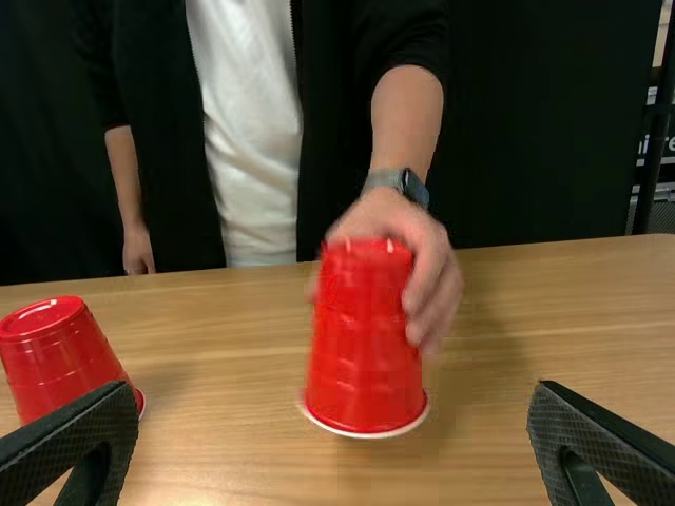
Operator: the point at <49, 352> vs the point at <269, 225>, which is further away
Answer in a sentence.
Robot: It would be the point at <269, 225>.
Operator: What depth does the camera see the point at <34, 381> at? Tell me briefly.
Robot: Looks like 11.6 in.
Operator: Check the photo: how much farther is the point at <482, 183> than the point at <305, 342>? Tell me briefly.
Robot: Estimated 12.9 in.
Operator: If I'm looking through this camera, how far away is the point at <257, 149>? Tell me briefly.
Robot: 23.8 in from the camera.
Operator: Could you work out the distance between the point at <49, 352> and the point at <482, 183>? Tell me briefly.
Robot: Roughly 28.3 in in a straight line.
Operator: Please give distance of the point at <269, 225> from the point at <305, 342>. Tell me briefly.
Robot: ~10.4 in
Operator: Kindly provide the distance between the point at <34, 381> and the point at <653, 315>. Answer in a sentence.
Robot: It comes to 22.3 in.
